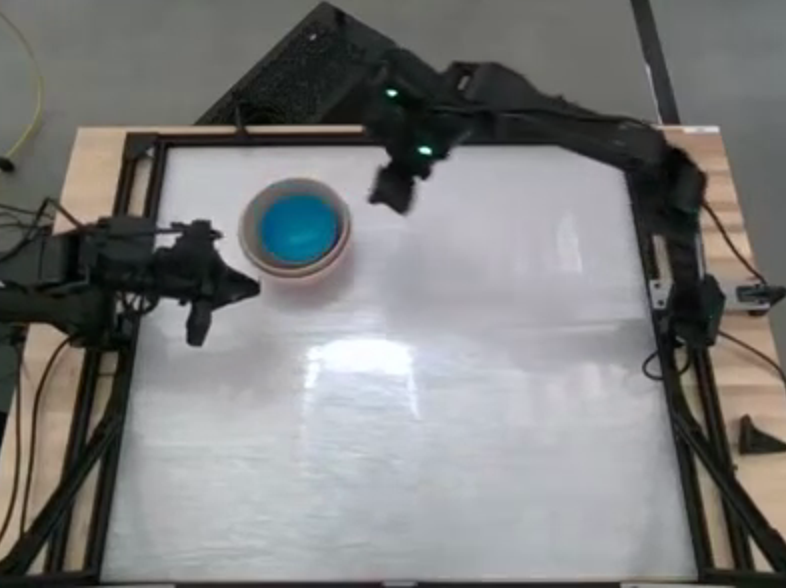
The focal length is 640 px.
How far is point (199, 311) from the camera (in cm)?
78.8
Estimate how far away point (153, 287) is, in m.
0.817
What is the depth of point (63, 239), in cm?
77.9
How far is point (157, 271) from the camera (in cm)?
80.9
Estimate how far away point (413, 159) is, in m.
0.826
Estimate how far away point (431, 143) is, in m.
0.802
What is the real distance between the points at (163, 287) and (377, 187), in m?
0.305
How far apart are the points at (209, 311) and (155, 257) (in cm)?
10.7
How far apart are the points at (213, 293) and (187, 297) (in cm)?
3.8
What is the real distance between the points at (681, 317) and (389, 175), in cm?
47.6
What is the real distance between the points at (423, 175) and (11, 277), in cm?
52.0
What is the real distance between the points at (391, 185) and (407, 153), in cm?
5.8
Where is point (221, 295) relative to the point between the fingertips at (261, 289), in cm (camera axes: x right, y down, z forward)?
-4.9, 0.5, -3.0
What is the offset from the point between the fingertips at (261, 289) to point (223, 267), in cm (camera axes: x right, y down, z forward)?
-4.7, -3.3, -2.6
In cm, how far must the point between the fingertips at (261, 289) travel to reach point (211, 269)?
7.5
